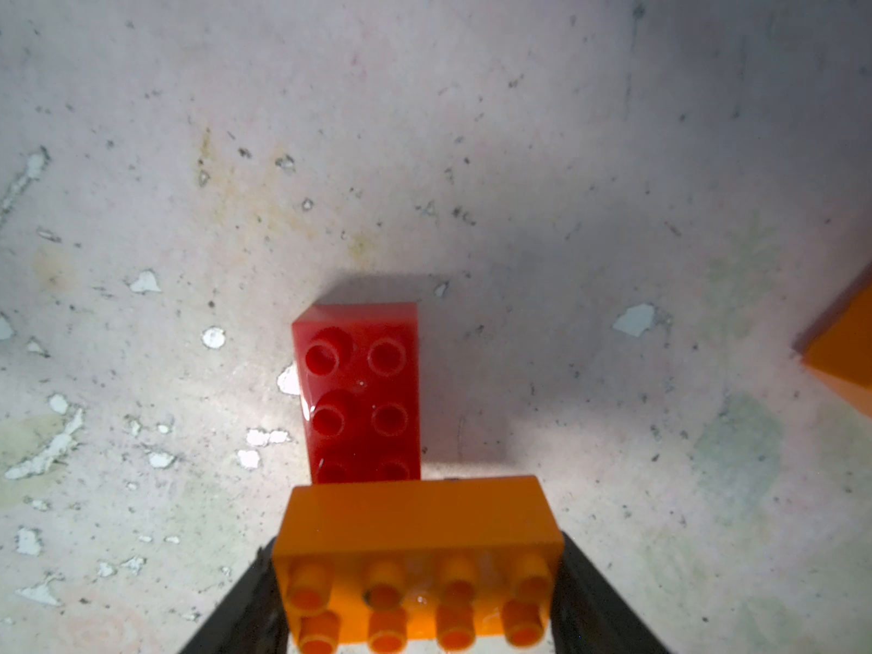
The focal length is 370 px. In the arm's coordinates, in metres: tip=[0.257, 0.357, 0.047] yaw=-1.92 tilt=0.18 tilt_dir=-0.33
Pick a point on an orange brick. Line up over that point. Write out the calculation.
Orange brick: at (417, 532)
Going straight down, the gripper lands at: (411, 546)
Gap right in the picture ≈ 0.001 m
Gap up in the picture ≈ 0.015 m
Picture right, in the arm's axes = (cos(yaw), sin(yaw)) = (cos(-1.92), sin(-1.92)) = (-0.342, -0.940)
Picture up, in the arm's axes = (-sin(yaw), cos(yaw)) = (0.940, -0.342)
Move = gap right · picture right + gap up · picture up = 0.001 · (-0.342, -0.940) + 0.015 · (0.940, -0.342) = (0.014, -0.006) m
Target = tip + move = (0.257, 0.357) + (0.014, -0.006) = (0.271, 0.351) m
Length of the move = √(0.014² + (-0.006)²) = 0.015 m
Lined up already (within 0.02 m)? 0.015 < 0.02, so yes
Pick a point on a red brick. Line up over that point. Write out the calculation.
Red brick: at (359, 390)
Going straight down, the gripper lands at: (411, 546)
Gap right in the picture ≈ -0.014 m
Gap up in the picture ≈ 0.036 m
Picture right, in the arm's axes = (cos(yaw), sin(yaw)) = (cos(-1.92), sin(-1.92)) = (-0.342, -0.940)
Picture up, in the arm's axes = (-sin(yaw), cos(yaw)) = (0.940, -0.342)
Move = gap right · picture right + gap up · picture up = -0.014 · (-0.342, -0.940) + 0.036 · (0.940, -0.342) = (0.039, 0.001) m
Target = tip + move = (0.257, 0.357) + (0.039, 0.001) = (0.296, 0.358) m
Length of the move = √(0.039² + 0.001²) = 0.039 m
Lined up already (within 0.02 m)? 0.039 ≥ 0.02, so no
